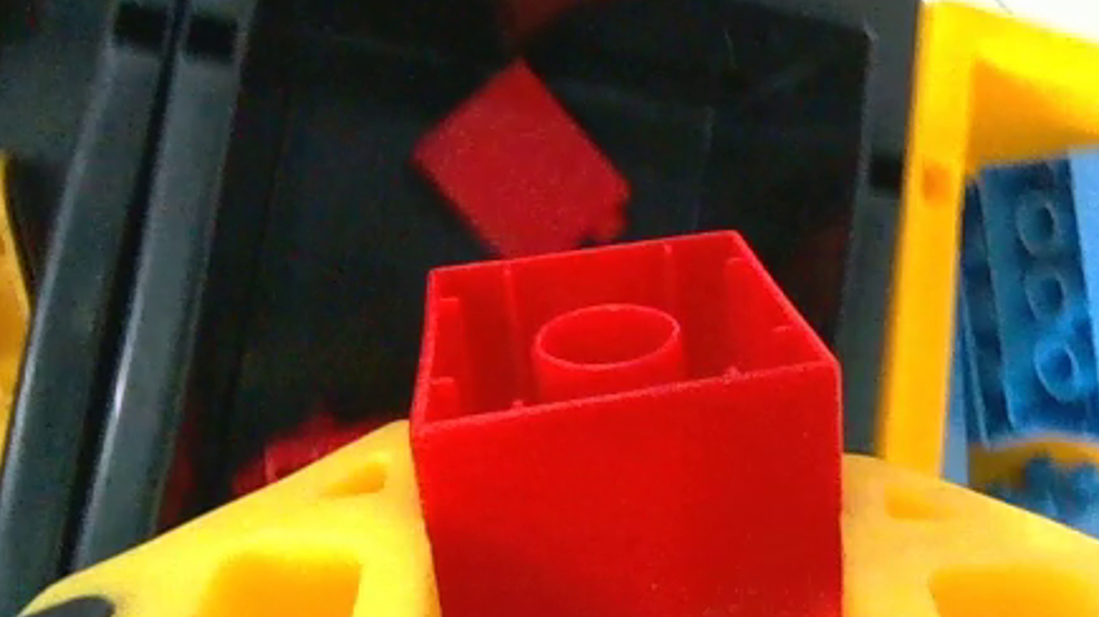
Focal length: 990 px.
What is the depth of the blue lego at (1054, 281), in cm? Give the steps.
Actual size ~ 6.1 cm
Edge pixels: (1038, 164), (1076, 437)
Size in the image = sqrt((1076 - 1038)**2 + (437 - 164)**2) = 276 px
Distance = focal length * actual size / size in the image = 990 * 6.1 / 276 = 21.9 cm
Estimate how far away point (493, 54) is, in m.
0.221
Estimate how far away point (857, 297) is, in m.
0.170
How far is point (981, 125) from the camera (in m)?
0.213
